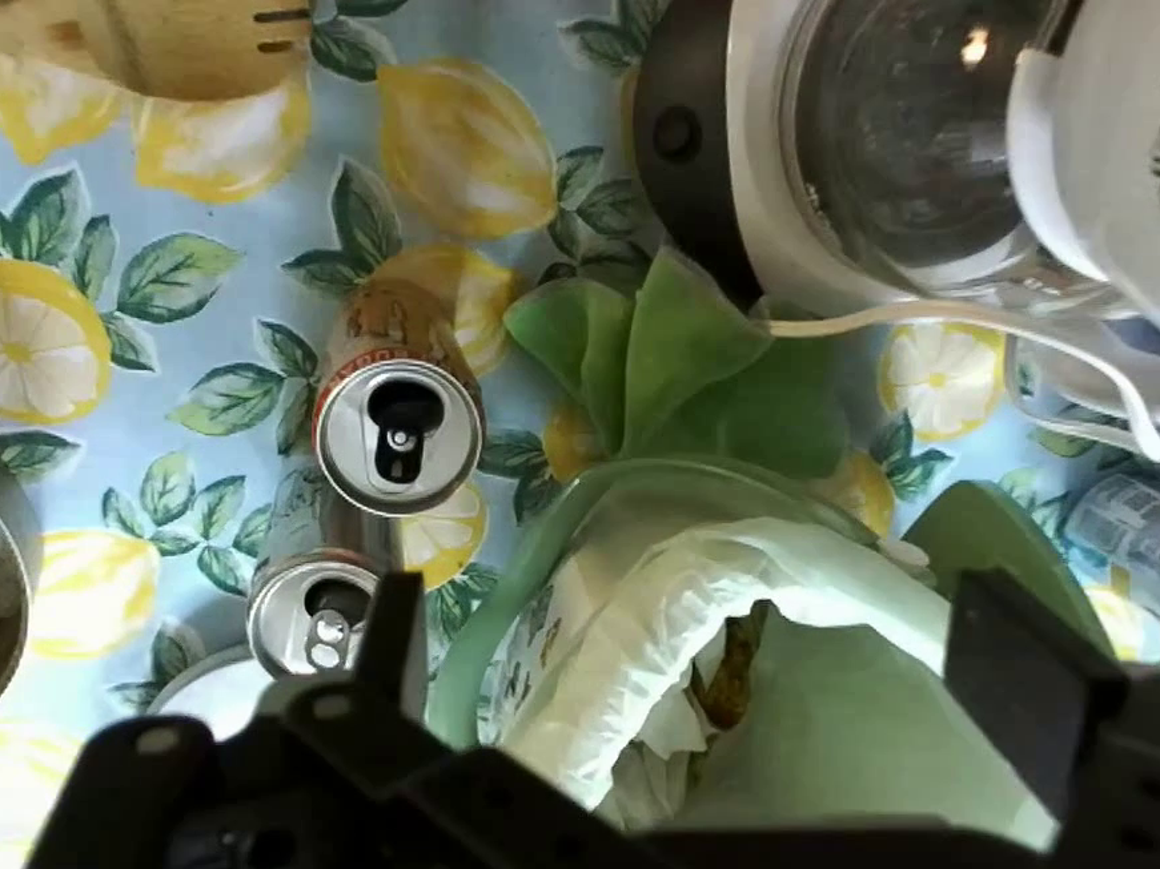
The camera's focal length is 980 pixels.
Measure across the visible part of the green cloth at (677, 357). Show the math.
Real span ≈ 16.0 cm
Endpoints: (517, 340), (832, 374)
Span in pixels = sqrt((832 - 517)^2 + (374 - 340)^2) = 317 px
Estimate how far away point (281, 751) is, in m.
0.112
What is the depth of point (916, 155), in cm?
39.5
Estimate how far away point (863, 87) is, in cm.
39.1
